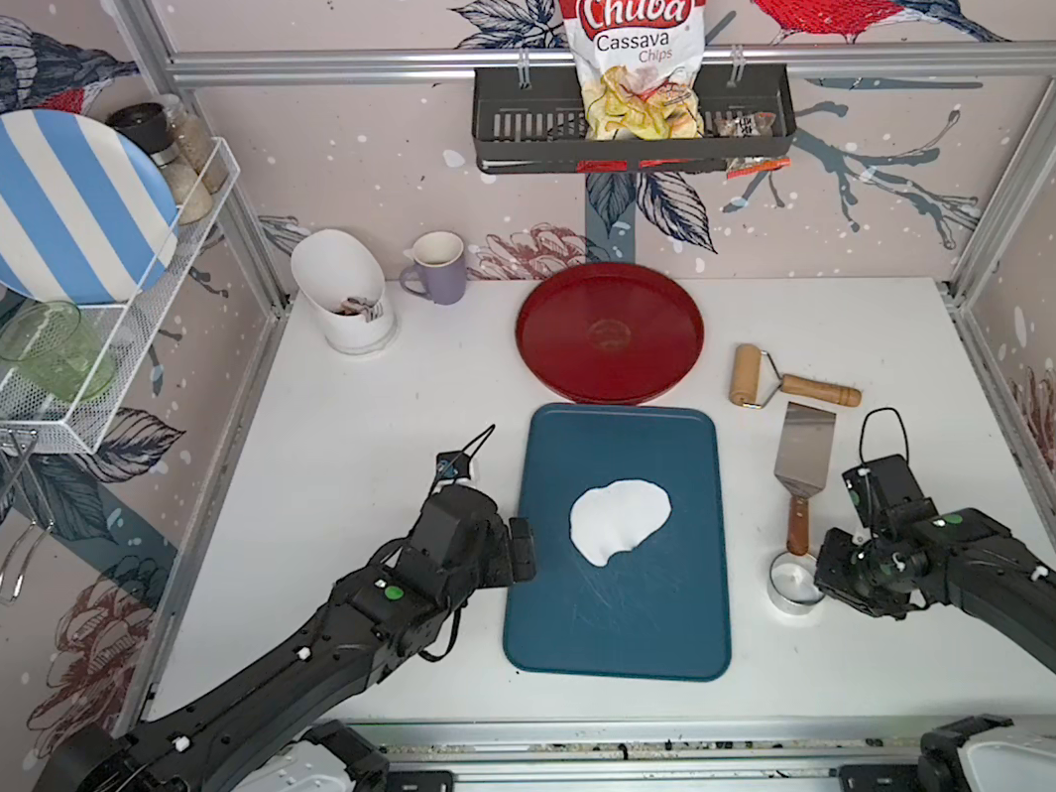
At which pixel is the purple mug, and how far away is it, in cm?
(437, 271), 116.4 cm
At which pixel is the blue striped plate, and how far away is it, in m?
(67, 207), 0.748 m
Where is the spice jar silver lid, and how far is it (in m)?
(193, 143), 0.869 m
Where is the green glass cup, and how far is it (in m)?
(51, 341), 0.719 m
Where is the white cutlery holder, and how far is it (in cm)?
(341, 272), 109.9 cm
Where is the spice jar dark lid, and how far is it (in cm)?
(152, 127), 80.2 cm
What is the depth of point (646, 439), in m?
1.050
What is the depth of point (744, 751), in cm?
81.2
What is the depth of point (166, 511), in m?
0.978
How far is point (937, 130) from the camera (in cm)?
108.7
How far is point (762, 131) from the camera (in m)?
0.924
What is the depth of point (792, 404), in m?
1.083
